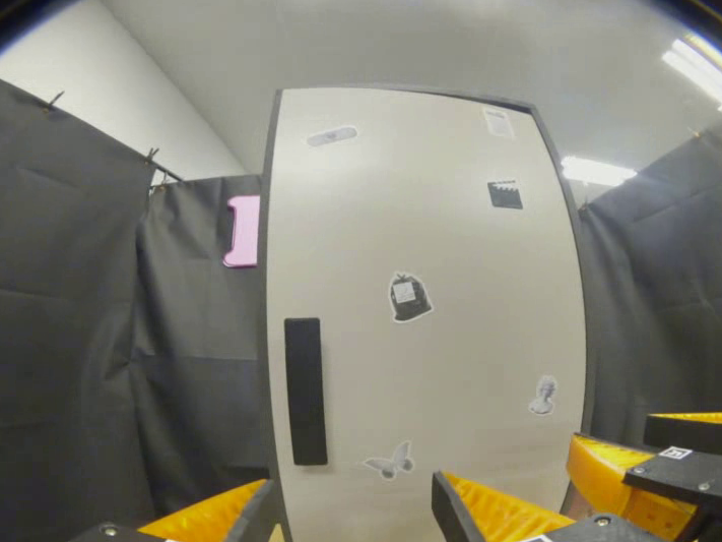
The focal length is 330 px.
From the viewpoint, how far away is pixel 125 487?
601mm

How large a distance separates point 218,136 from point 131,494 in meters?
3.011

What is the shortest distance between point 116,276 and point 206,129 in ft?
6.776

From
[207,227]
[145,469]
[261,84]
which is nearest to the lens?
[145,469]

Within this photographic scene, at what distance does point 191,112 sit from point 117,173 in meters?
1.591

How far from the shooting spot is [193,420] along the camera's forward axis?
84.7 centimetres

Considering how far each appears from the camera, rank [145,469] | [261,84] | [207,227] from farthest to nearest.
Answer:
[261,84]
[207,227]
[145,469]

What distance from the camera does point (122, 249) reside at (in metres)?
0.968

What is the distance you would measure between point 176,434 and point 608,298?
1.501m

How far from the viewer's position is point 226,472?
795 mm

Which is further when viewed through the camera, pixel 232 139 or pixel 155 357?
pixel 232 139

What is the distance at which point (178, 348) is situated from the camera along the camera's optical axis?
939mm

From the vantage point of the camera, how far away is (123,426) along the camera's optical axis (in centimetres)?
72.8

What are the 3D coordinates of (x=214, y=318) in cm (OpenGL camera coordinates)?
(-50.3, -17.5, -102.4)

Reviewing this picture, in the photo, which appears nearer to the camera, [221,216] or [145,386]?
[145,386]

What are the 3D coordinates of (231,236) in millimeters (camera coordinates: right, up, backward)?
(-498, 162, -1180)

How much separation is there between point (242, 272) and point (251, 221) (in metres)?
0.244

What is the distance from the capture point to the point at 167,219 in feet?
3.786

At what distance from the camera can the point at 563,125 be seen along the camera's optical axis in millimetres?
2074

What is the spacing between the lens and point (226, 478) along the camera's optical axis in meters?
0.787

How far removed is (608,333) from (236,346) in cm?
119.4

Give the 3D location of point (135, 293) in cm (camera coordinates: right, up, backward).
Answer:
(-82.9, -6.4, -98.8)

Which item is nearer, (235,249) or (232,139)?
(235,249)
